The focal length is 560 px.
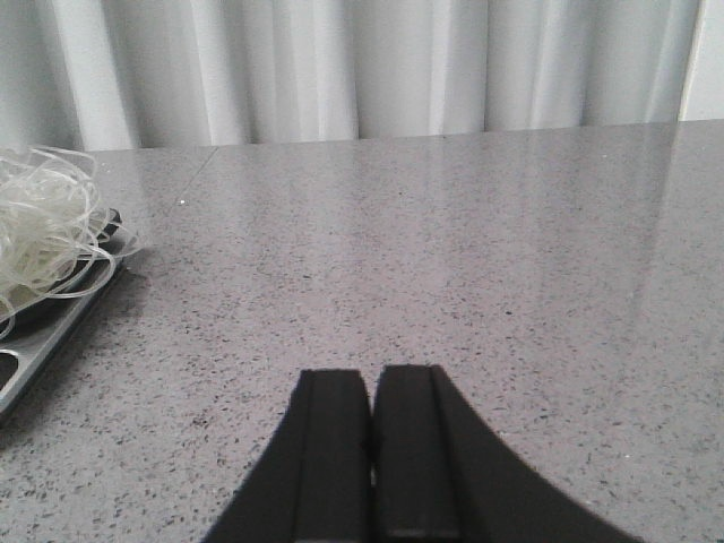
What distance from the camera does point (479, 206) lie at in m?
0.457

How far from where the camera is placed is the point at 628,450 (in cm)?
21.5

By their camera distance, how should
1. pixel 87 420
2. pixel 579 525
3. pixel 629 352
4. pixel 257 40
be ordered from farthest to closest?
1. pixel 257 40
2. pixel 629 352
3. pixel 87 420
4. pixel 579 525

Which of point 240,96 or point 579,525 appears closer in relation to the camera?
point 579,525

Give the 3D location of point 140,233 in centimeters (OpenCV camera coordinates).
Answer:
(-16.9, -1.9, 43.4)

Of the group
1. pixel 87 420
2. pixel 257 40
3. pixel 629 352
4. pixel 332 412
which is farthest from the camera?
pixel 257 40

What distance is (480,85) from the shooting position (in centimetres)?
68.0

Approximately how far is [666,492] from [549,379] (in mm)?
67

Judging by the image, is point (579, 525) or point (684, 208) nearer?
point (579, 525)

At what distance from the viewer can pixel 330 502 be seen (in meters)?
0.072

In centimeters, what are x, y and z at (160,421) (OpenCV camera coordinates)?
(-8.5, 7.0, 24.1)

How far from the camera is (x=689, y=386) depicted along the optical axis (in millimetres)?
248

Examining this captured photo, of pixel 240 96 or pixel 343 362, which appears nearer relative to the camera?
pixel 343 362

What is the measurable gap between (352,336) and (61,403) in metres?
0.139

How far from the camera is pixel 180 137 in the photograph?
0.708 meters

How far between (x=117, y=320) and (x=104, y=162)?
1.206ft

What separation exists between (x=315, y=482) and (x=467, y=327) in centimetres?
22.9

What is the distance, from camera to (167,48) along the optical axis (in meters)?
0.667

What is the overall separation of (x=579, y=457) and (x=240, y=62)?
23.06 inches

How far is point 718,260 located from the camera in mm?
353

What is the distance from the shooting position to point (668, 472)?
206 mm

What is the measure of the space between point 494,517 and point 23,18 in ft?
2.510

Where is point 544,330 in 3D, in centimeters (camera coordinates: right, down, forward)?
(9.7, 3.8, 29.1)
